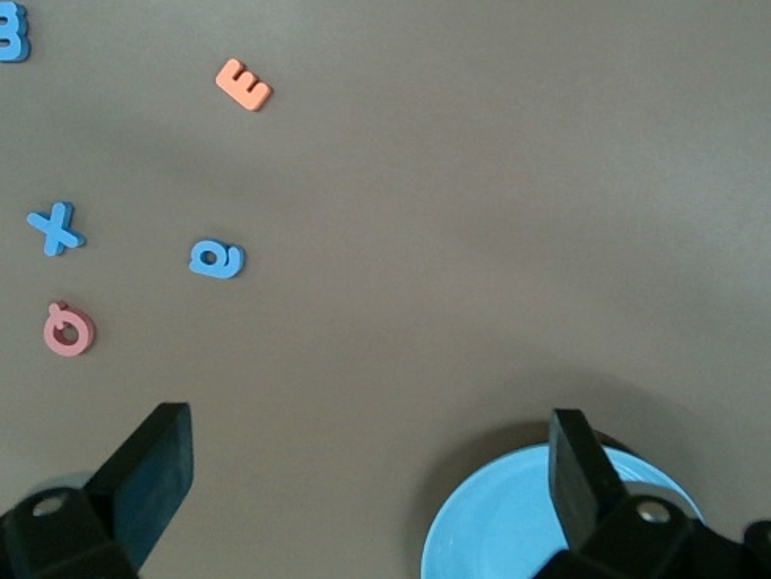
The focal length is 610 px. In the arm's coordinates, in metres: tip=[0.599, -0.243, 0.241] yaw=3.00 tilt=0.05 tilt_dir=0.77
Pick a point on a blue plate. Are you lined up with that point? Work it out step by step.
Blue plate: pixel (494, 530)
Where the gripper would land: (406, 254)
Offset right in the image ≈ 0.059 m
Offset up in the image ≈ -0.200 m
Image right, in the arm's axes = (cos(yaw), sin(yaw)) = (cos(3.00), sin(3.00)) = (-0.990, 0.141)
Image up, in the arm's axes = (-sin(yaw), cos(yaw)) = (-0.141, -0.990)
Move = offset right · image right + offset up · image up = 0.059 · (-0.990, 0.141) + (-0.200) · (-0.141, -0.990) = (-0.030, 0.206) m
Goal = tip + move = (0.599, -0.243) + (-0.030, 0.206) = (0.569, -0.037) m
Distance to move = √((-0.030)² + 0.206²) = 0.208 m
Lined up (within 0.02 m)? 0.208 ≥ 0.02, so no
